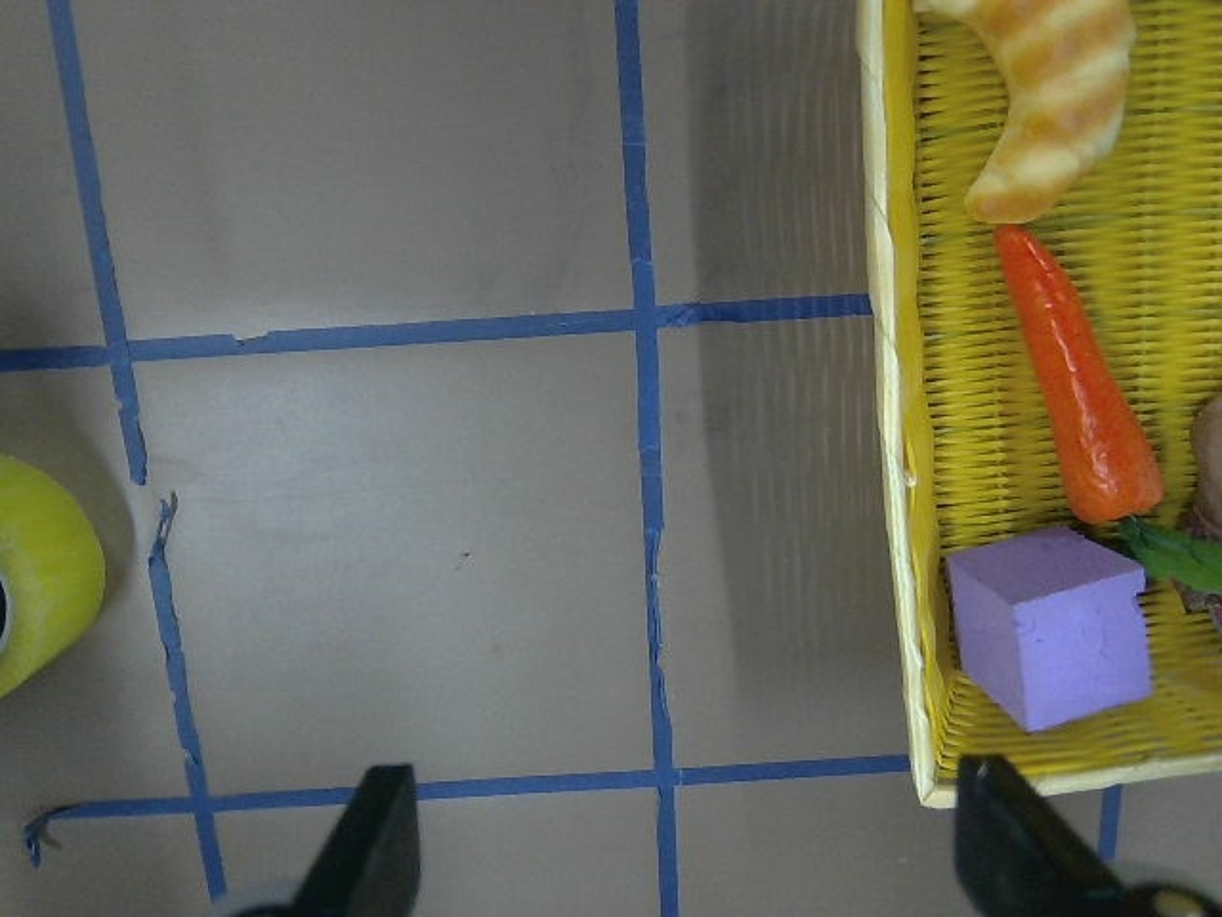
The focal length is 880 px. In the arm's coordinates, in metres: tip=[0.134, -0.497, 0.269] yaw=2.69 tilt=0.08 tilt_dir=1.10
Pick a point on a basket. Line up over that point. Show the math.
Basket: at (969, 459)
Where the gripper would land: (642, 482)
Gap right in the image ≈ 0.154 m
Gap up in the image ≈ 0.010 m
Image right, in the arm's axes = (cos(yaw), sin(yaw)) = (cos(2.69), sin(2.69)) = (-0.900, 0.436)
Image up, in the arm's axes = (-sin(yaw), cos(yaw)) = (-0.436, -0.900)
Move = gap right * image right + gap up * image up = 0.154 * (-0.900, 0.436) + 0.010 * (-0.436, -0.900) = (-0.143, 0.058) m
Target = tip + move = (0.134, -0.497) + (-0.143, 0.058) = (-0.009, -0.439) m
Length of the move = sqrt((-0.143)^2 + 0.058^2) = 0.154 m
Lined up before moving (within 0.02 m)? 0.154 >= 0.02, so no
